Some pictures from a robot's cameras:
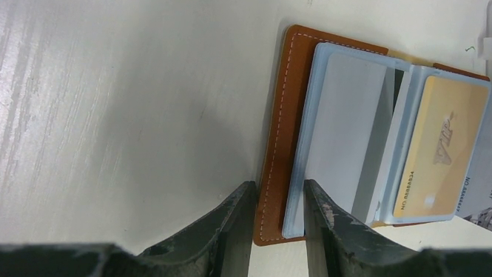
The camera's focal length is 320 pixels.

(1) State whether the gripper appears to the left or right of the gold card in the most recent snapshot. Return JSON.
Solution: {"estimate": "left"}
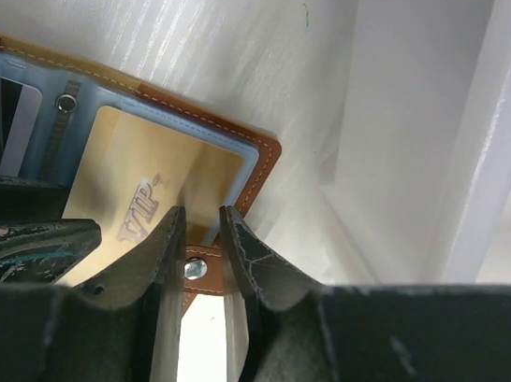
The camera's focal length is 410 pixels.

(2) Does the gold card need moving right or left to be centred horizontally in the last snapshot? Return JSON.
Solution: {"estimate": "right"}
